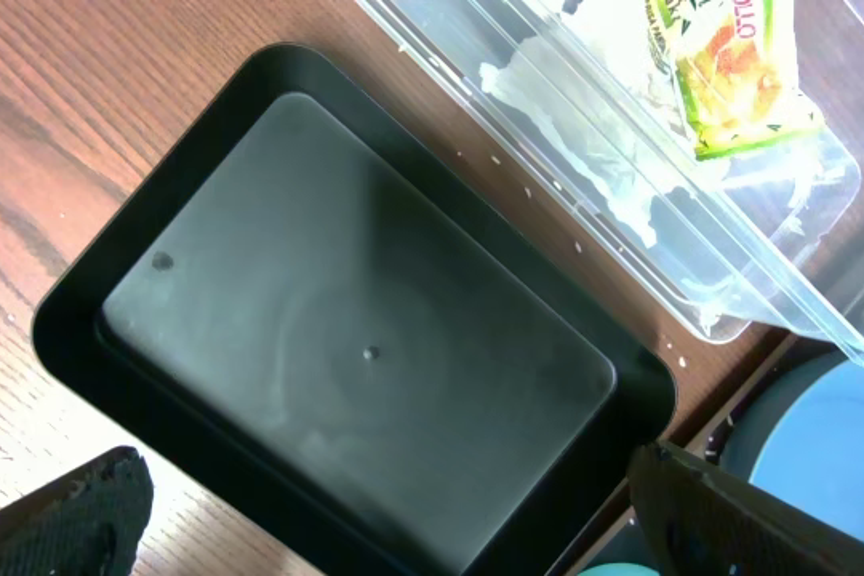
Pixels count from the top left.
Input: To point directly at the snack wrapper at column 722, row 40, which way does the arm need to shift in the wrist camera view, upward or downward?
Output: up
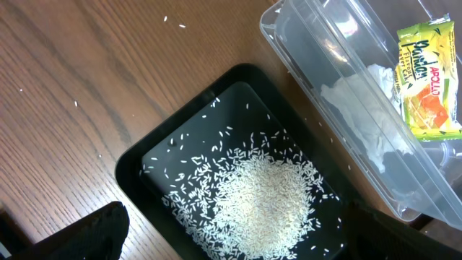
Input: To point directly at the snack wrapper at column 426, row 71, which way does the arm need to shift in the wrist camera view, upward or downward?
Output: up
